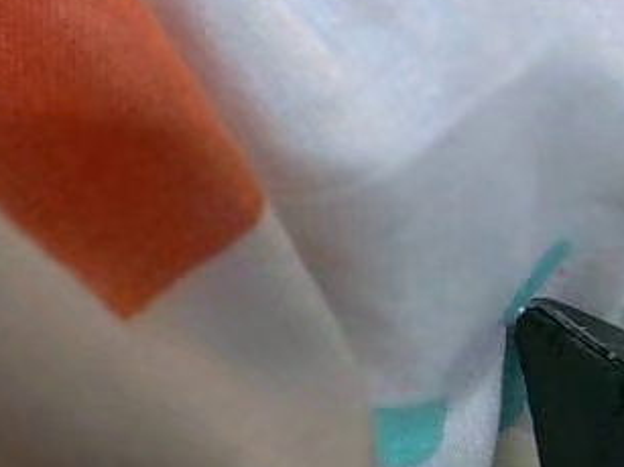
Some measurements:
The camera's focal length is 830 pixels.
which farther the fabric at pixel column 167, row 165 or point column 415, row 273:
Point column 415, row 273.
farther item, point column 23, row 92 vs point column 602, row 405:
Point column 602, row 405.
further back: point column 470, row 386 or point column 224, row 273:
Point column 470, row 386.
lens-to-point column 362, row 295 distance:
3.3 inches.
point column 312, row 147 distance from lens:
2.9 inches.
